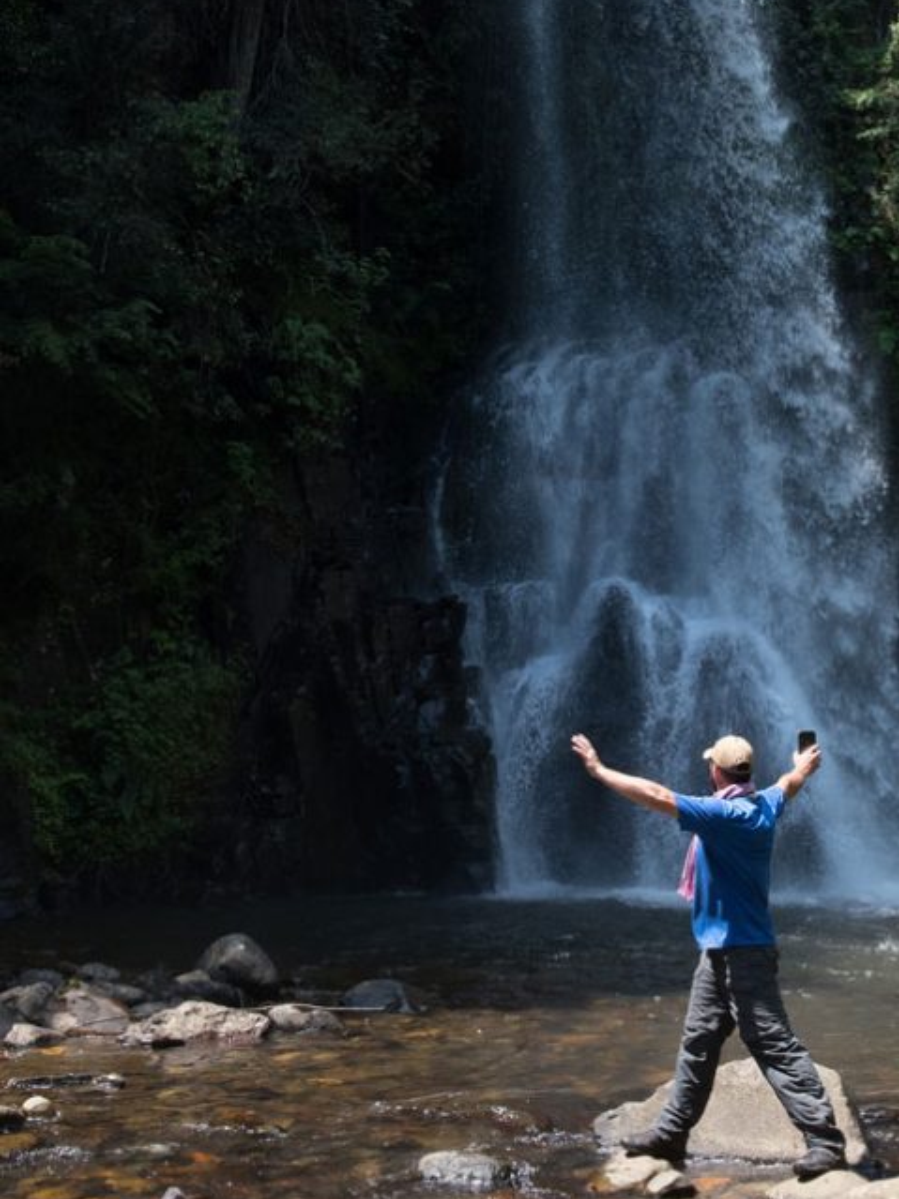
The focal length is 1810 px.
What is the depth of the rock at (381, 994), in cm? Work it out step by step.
Endpoints: (341, 1001), (411, 1001)
True span ≈ 36.8 cm
Span in pixels = 411 − 341 = 70 px
Distance from the camera = focal length × true span ÷ span in pixels = 1810 × 36.8 ÷ 70 = 951.5 cm
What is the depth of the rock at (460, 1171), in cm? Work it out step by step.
Endpoints: (417, 1162), (505, 1176)
True span ≈ 30.5 cm
Span in pixels = √((505 − 417)² + (1176 − 1162)²) = 89 px
Distance from the camera = focal length × true span ÷ span in pixels = 1810 × 30.5 ÷ 89 = 620.3 cm
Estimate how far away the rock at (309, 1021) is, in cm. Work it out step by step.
Endpoints: (267, 1019), (339, 1019)
True span ≈ 35.7 cm
Span in pixels = 339 − 267 = 72 px
Distance from the camera = focal length × true span ÷ span in pixels = 1810 × 35.7 ÷ 72 = 897.5 cm
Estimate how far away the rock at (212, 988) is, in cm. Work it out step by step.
Endpoints: (173, 985), (242, 994)
True span ≈ 37.0 cm
Span in pixels = √((242 − 173)² + (994 − 985)²) = 70 px
Distance from the camera = focal length × true span ÷ span in pixels = 1810 × 37.0 ÷ 70 = 956.7 cm
